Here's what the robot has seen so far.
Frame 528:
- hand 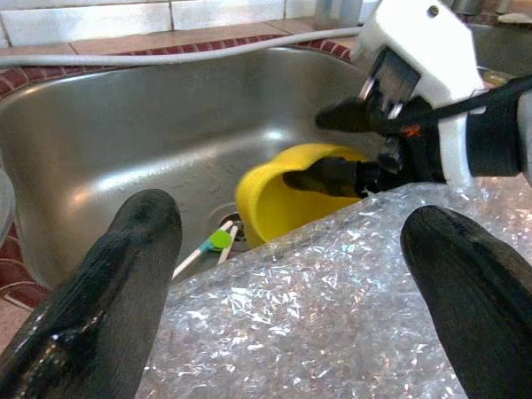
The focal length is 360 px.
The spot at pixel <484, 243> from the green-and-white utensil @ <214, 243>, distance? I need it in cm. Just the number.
33.2
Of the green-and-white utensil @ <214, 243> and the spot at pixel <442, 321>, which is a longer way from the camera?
green-and-white utensil @ <214, 243>
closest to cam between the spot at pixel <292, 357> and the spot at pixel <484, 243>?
spot at pixel <484, 243>
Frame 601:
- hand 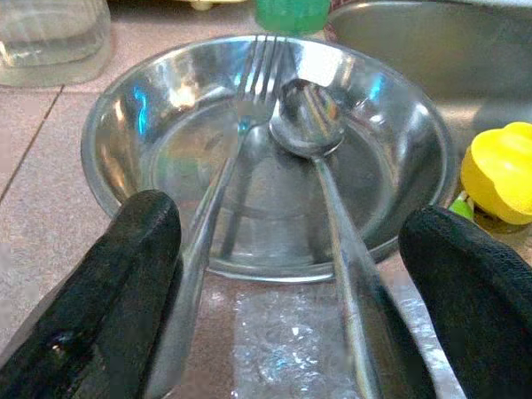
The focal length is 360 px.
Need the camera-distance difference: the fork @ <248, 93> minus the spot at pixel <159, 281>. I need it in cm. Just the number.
12.2
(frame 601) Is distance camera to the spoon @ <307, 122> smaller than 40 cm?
Yes.
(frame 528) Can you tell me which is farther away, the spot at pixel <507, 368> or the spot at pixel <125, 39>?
spot at pixel <125, 39>
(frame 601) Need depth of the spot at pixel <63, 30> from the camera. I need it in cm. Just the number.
21.0
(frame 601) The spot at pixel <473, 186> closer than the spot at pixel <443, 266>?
No.
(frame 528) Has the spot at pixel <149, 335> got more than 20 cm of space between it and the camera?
No.
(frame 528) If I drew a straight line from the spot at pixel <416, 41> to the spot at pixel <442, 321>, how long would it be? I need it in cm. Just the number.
13.7
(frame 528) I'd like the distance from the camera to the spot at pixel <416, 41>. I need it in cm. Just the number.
16.8
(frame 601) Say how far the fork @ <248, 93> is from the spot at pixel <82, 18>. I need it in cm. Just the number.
11.4
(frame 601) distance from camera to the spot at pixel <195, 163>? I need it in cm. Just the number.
18.0
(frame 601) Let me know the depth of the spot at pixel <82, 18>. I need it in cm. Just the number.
21.7
